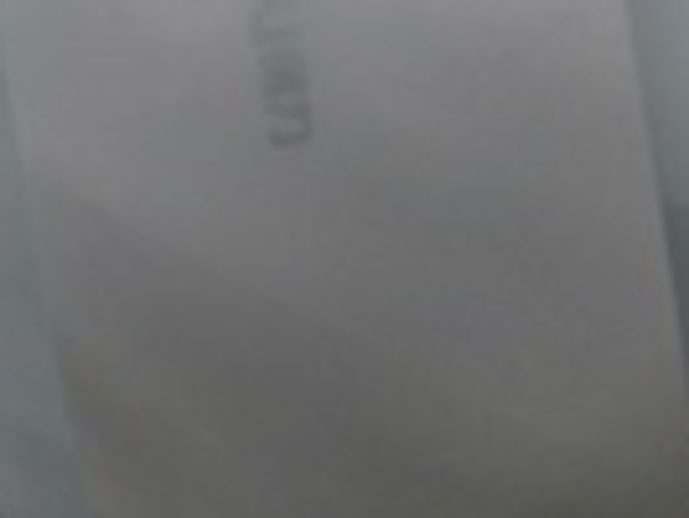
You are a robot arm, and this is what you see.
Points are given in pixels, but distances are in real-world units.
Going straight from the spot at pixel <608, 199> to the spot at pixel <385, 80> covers 1 inch.
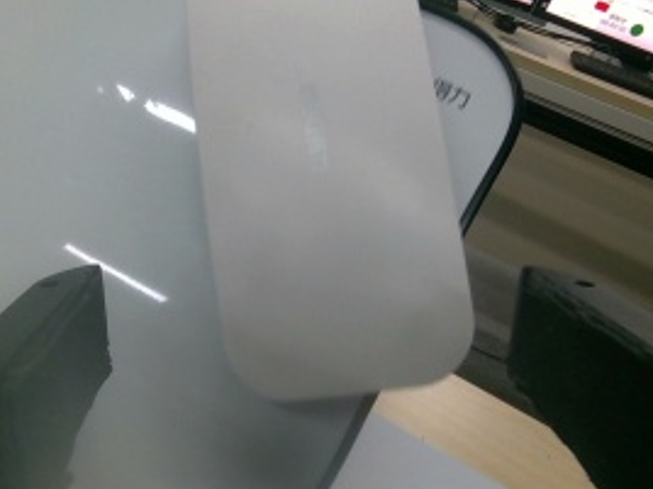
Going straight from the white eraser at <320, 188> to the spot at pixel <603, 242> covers 57 inches.
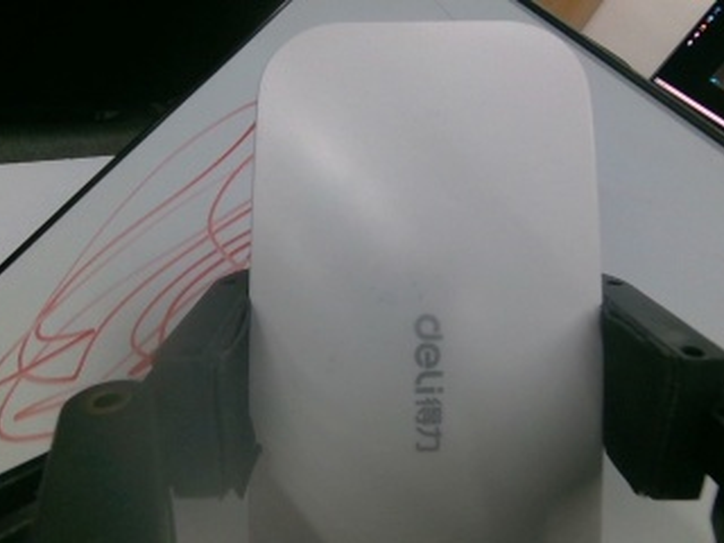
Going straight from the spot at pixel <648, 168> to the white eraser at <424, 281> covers 4 inches.
